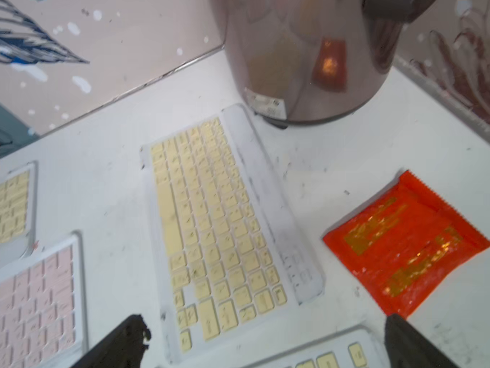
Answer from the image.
| gripper line-up move for the back pink keypad at (x=7, y=331) | 0.26 metres left; 0.15 metres down |
| the back pink keypad at (x=7, y=331) depth | 0.25 metres |
| the yellow keypad at (x=216, y=242) lateral position vs fingertips | 0.05 metres left |
